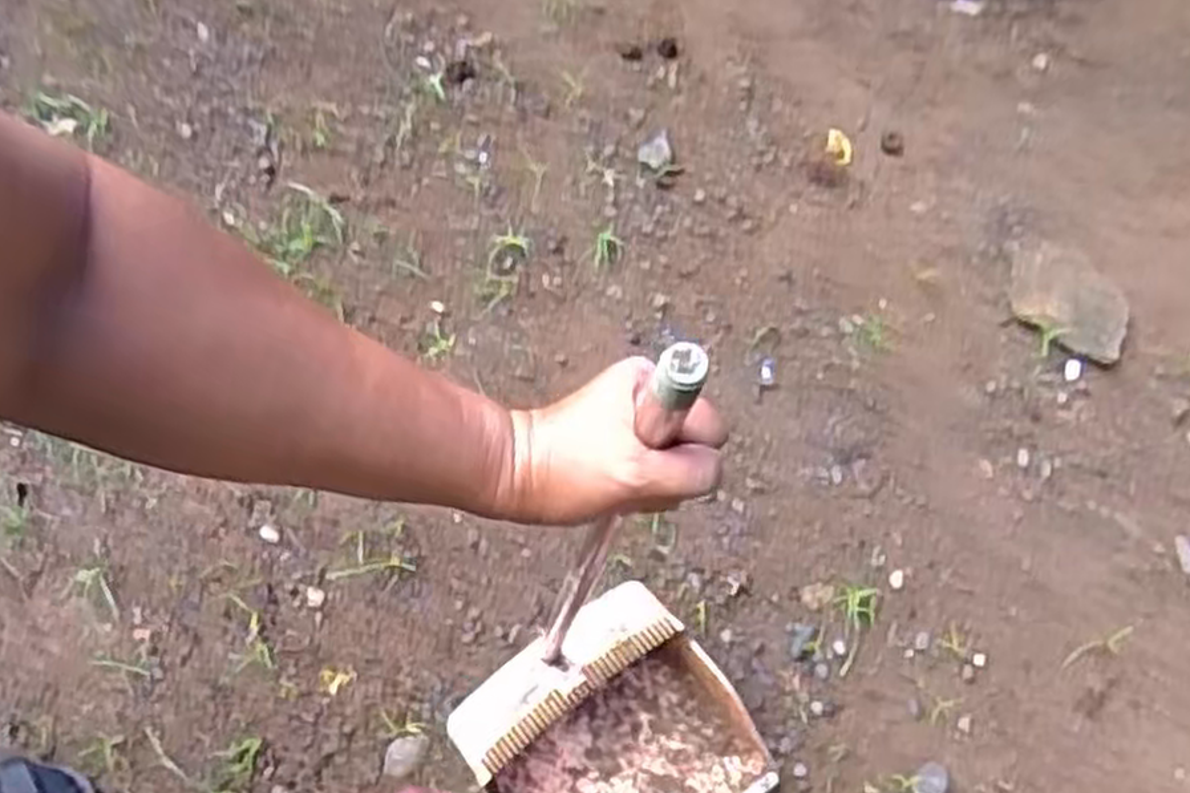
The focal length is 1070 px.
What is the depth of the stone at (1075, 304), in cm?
133.8
